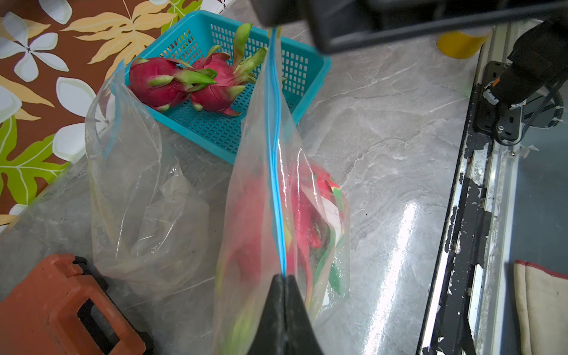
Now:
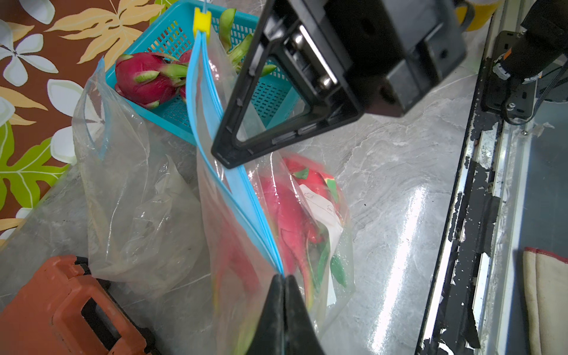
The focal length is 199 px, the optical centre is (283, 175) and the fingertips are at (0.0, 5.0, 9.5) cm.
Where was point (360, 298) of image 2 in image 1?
[362, 305]
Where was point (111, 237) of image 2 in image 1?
[121, 236]
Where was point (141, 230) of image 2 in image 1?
[151, 229]
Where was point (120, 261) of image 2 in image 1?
[130, 260]
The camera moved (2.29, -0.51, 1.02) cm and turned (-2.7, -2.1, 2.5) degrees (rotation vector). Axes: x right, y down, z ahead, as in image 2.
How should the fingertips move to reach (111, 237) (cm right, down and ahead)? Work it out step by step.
In image 1: (121, 236)
Lens distortion: small
Corrected for the turn = (121, 236) rotated by (2.7, 2.1, -2.5) degrees = (137, 231)
Shift in x = 137 − 111 = 26 px
Pixels from centre = 137 − 283 = -146 px
Depth = (focal length × move right − pixels from centre × move ahead) ÷ shift = (199 × 2.29 − (-146) × 1.02) ÷ 26 = (455.71 − (-148.92)) ÷ 26 = 604.63 ÷ 26 = 23.3 cm
Right of the camera ≈ -20.2 cm
Down from the camera ≈ 6.8 cm
Offset = (right, down, depth) − fingertips = (-20.2, 6.8, 23.3) − (0.0, 5.0, 9.5) = (-20.2, 1.8, 13.8) cm
Would closing now pinch that exact spot? no
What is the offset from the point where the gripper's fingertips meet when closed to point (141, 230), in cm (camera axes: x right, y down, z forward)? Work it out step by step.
In image 1: (151, 229)
Lens distortion: small
Corrected for the turn = (151, 229) rotated by (2.7, 2.1, -2.5) degrees = (165, 223)
Shift in x = 165 − 141 = 24 px
Pixels from centre = 165 − 283 = -118 px
Depth = (focal length × move right − pixels from centre × move ahead) ÷ shift = (199 × 2.29 − (-118) × 1.02) ÷ 24 = (455.71 − (-120.36)) ÷ 24 = 576.07 ÷ 24 = 24.0 cm
Right of the camera ≈ -17.1 cm
Down from the camera ≈ 6.1 cm
Offset = (right, down, depth) − fingertips = (-17.1, 6.1, 24.0) − (0.0, 5.0, 9.5) = (-17.1, 1.1, 14.5) cm
Would closing now pinch that exact spot? no
